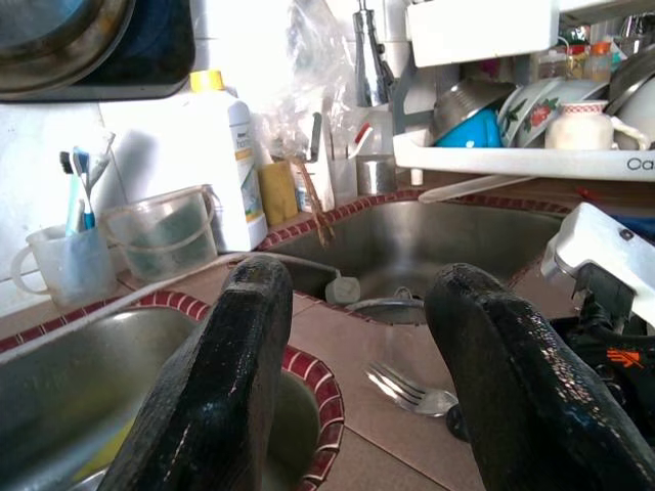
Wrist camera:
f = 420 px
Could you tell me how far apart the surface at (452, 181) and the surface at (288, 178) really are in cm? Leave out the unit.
31.0
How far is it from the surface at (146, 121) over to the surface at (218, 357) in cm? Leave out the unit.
53.2
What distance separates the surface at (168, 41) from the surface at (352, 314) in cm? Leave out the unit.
37.9
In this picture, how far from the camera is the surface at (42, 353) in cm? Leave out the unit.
39.2
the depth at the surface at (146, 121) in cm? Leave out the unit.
51.9
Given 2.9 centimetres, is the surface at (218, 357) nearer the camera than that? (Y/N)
N
